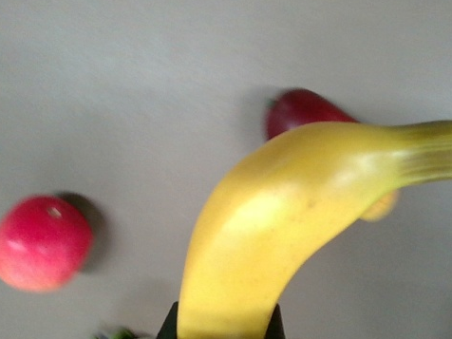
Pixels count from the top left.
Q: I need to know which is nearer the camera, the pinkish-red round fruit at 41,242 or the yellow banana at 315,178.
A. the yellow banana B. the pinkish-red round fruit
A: A
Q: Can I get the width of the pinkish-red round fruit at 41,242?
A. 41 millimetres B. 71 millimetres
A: B
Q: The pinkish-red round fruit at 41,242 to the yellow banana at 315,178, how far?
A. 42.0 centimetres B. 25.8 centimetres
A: B
